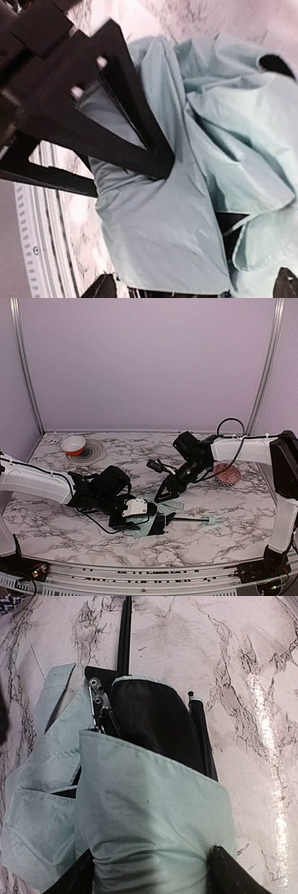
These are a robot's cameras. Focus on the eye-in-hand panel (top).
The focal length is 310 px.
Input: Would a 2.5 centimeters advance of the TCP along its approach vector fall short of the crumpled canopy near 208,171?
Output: yes
